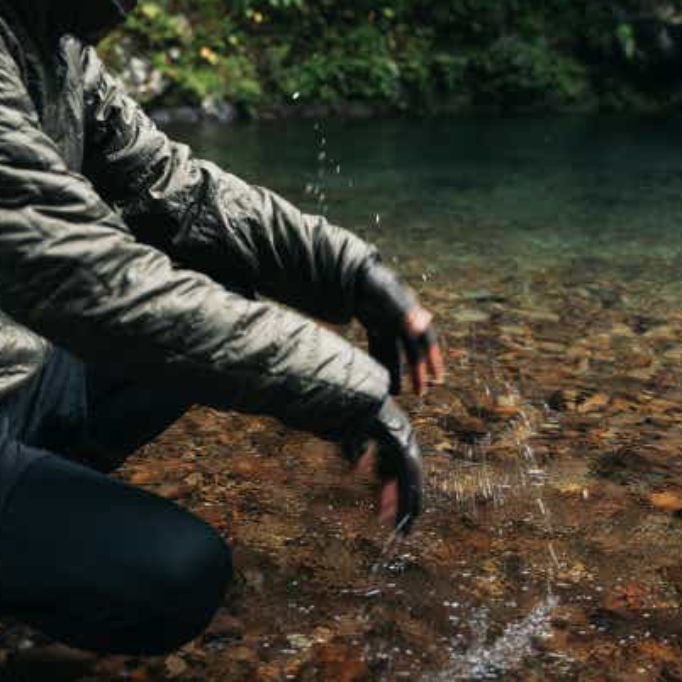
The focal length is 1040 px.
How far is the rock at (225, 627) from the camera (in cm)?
266.0
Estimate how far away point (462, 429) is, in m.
4.062
